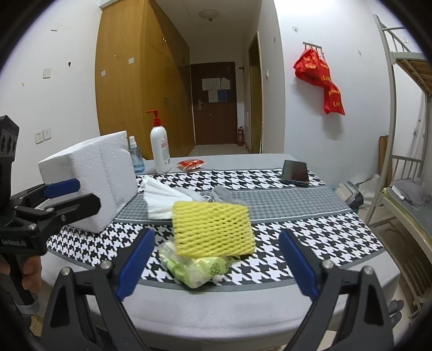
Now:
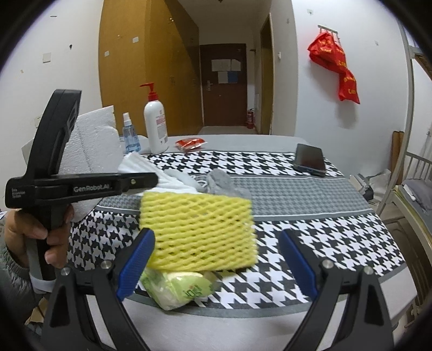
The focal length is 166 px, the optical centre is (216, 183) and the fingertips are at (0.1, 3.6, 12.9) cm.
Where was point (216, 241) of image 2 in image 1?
[226, 235]
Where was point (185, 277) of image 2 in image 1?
[208, 259]
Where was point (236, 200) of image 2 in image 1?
[238, 206]
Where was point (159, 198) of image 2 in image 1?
[187, 205]
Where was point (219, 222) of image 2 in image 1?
[227, 222]
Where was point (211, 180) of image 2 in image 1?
[215, 195]
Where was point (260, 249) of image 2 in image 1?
[257, 242]
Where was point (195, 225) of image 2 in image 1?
[212, 223]
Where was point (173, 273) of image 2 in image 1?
[198, 258]
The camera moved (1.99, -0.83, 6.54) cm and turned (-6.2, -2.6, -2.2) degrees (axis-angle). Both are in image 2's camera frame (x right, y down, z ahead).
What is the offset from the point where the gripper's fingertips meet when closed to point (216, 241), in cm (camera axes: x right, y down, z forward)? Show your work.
Match in image 1: (226, 235)
Lens distortion: small
Without the rotation = (226, 235) rotated by (6.2, 2.6, 2.2) degrees = (232, 216)
Shift in y = 216 − 241 = -25 px
Pixels from centre = 216 − 183 = 33 px
Depth = (focal length × move down − pixels from centre × move ahead) ÷ shift = (166 × (-0.83) − 33 × 6.54) ÷ (-25) = (-137.78 − 215.82) ÷ (-25) = -353.6 ÷ (-25) = 14.1 cm
Right of the camera ≈ 0.0 cm
Down from the camera ≈ 5.2 cm
From the fingertips = (right, down, depth) − fingertips = (0.0, 5.2, 14.1) − (0.1, 3.6, 12.9) = (-0.1, 1.6, 1.2) cm
Would closing now pinch that exact spot? maybe
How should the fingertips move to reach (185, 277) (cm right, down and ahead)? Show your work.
Match in image 1: (208, 259)
Lens distortion: too large to triangulate
Estimated depth ≈ 11.0 cm
Right of the camera ≈ -2.3 cm
Down from the camera ≈ 7.1 cm
From the fingertips = (right, down, depth) − fingertips = (-2.3, 7.1, 11.0) − (0.1, 3.6, 12.9) = (-2.4, 3.5, -1.9) cm
Would closing now pinch that exact spot? no
